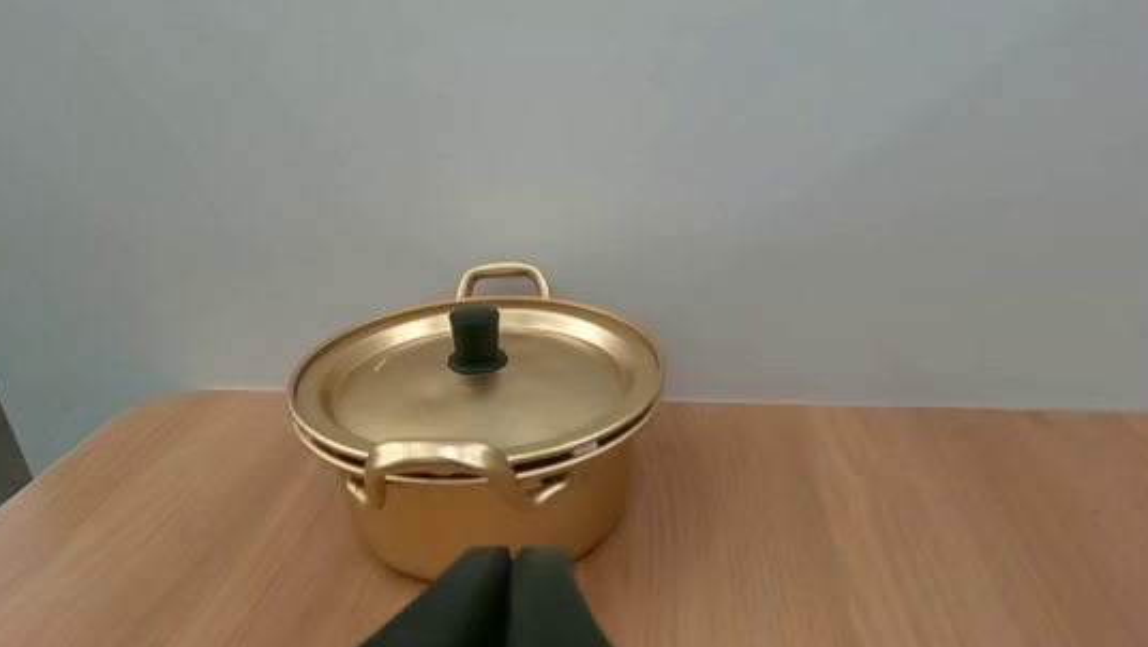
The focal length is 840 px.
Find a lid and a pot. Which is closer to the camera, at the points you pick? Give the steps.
Lid: at (536, 378), depth ≈ 37.0 cm
Pot: at (478, 420), depth ≈ 33.2 cm
Compare the depths: 33.2 < 37.0
Answer: pot
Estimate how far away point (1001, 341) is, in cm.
48.0
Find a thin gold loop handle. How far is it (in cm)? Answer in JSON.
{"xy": [493, 271], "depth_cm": 46.2}
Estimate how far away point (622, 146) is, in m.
0.447
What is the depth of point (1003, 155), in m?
0.432
